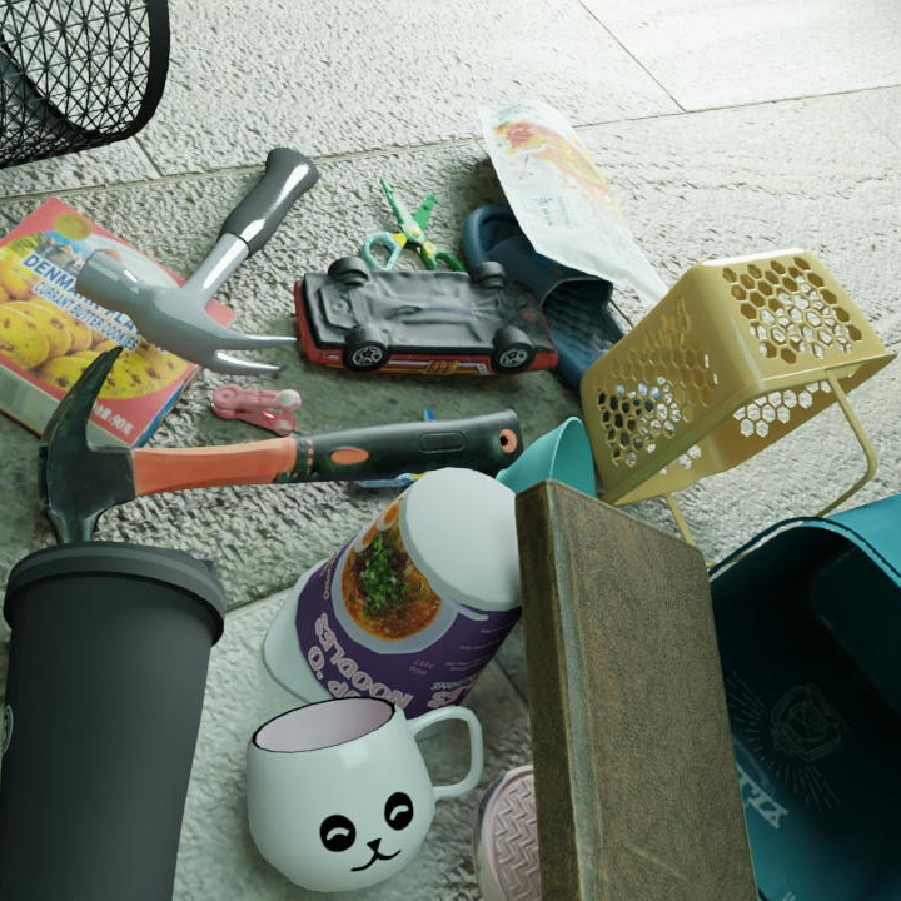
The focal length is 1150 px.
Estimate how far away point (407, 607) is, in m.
0.559
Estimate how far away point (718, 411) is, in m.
0.693
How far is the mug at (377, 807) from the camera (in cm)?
55.6
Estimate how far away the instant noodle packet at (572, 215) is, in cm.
93.3
